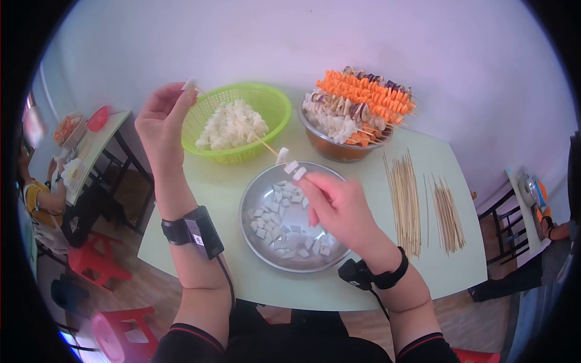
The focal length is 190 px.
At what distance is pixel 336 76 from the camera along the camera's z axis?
0.404 m

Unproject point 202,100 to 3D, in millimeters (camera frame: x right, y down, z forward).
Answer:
(-304, -241, 486)

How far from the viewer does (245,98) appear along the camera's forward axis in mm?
550

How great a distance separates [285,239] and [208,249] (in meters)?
0.183

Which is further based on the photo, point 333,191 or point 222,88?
point 222,88

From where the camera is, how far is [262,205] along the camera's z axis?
1.289 ft

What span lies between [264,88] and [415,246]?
604mm

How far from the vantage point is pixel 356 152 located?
45.8 cm

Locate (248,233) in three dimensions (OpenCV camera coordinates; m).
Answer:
(-0.099, 0.106, 0.337)

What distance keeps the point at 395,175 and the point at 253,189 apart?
0.386 meters

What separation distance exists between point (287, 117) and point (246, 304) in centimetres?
51.7

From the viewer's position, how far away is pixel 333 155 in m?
0.468

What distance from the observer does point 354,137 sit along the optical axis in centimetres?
36.6

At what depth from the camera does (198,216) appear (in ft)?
0.619

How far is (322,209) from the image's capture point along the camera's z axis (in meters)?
0.215

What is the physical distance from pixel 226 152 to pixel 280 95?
25.2 centimetres

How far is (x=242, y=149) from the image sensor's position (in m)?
0.385

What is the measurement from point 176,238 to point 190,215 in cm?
5.2

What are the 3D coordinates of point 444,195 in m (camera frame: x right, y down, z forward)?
(0.454, 0.056, 0.456)
